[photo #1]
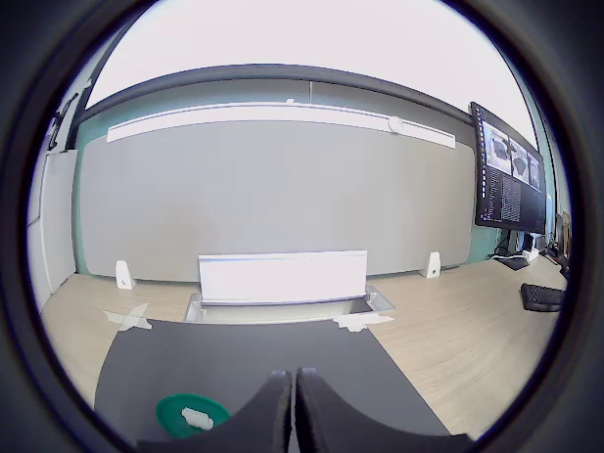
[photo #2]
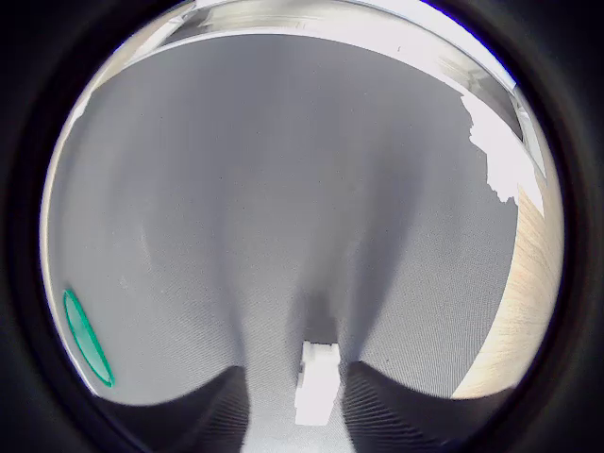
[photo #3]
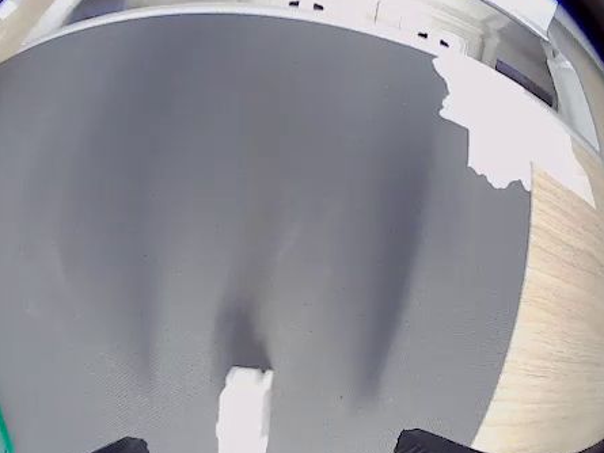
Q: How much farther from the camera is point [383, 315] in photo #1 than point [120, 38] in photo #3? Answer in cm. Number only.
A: 30.0
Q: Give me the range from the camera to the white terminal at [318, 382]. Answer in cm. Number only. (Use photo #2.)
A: 6.0
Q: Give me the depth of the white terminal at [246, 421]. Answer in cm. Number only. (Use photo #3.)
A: 7.8
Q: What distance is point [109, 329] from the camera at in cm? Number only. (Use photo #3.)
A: 10.2
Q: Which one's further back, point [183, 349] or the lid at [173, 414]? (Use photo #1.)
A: point [183, 349]
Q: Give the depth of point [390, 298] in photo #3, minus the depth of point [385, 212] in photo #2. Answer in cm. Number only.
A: 2.3
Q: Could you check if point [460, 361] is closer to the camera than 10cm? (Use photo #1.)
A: No
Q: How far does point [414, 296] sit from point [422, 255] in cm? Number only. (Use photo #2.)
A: 1.4
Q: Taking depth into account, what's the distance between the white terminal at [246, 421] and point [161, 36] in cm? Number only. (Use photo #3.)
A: 13.0
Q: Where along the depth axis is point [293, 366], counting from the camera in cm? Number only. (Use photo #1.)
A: 29.0
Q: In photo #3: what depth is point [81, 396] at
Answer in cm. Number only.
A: 9.8
